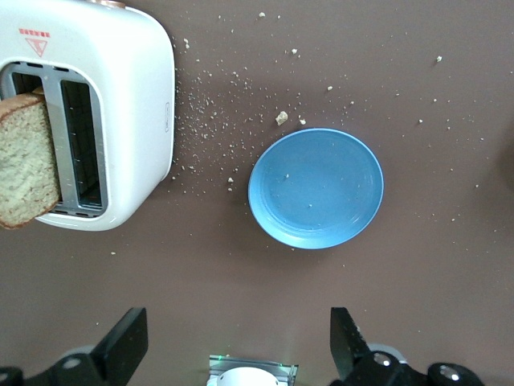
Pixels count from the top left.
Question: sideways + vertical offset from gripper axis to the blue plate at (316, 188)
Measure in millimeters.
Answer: right: 97 millimeters, up: 47 millimeters

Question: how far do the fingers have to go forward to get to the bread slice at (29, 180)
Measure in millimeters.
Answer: roughly 125 millimeters

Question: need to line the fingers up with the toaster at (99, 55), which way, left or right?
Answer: left

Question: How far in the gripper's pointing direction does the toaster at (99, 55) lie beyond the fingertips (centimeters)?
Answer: roughly 10.8 centimeters

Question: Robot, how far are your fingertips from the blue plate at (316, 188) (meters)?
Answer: roughly 0.336 meters

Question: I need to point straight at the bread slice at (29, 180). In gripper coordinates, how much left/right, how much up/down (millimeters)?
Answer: left: 202 millimeters, up: 66 millimeters

